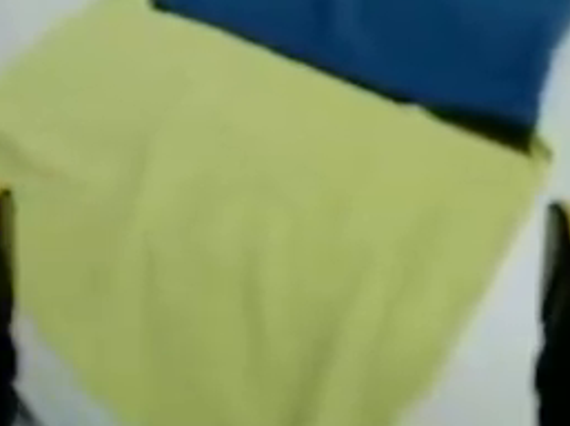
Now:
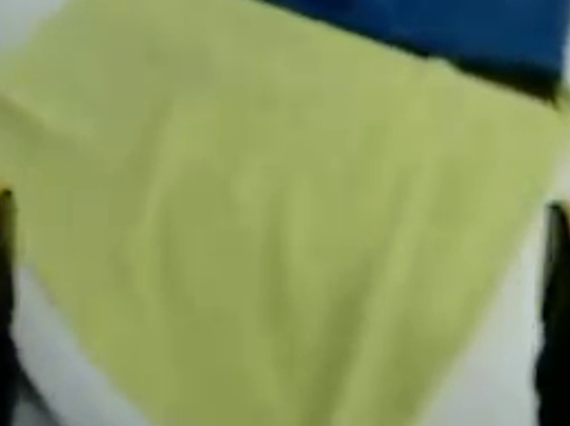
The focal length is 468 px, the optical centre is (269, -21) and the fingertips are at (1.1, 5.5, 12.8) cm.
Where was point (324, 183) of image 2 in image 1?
[299, 223]
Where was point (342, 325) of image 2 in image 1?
[314, 357]
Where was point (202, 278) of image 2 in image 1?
[181, 308]
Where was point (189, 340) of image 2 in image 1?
[169, 365]
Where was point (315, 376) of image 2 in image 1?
[287, 402]
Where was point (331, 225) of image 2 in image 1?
[305, 262]
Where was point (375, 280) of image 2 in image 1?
[346, 316]
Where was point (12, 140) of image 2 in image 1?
out of view
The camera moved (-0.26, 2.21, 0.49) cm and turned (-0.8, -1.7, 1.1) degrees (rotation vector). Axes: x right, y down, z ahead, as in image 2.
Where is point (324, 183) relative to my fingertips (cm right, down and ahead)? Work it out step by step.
Same point in image 1: (299, 223)
Lens distortion: too large to triangulate
Estimated depth ≈ 20.2 cm
Right of the camera ≈ 2.6 cm
Down from the camera ≈ 9.5 cm
Offset = (right, down, depth) - fingertips = (2.6, 9.5, 20.2) - (1.1, 5.5, 12.8) = (1.5, 4.0, 7.4) cm
Is that point where the fingertips would close? no
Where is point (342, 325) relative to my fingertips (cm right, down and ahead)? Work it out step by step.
Same point in image 1: (314, 357)
Lens distortion: too large to triangulate
Estimated depth ≈ 14.5 cm
Right of the camera ≈ 2.9 cm
Down from the camera ≈ 13.6 cm
Offset = (right, down, depth) - fingertips = (2.9, 13.6, 14.5) - (1.1, 5.5, 12.8) = (1.8, 8.1, 1.7) cm
Is that point where the fingertips would close? no
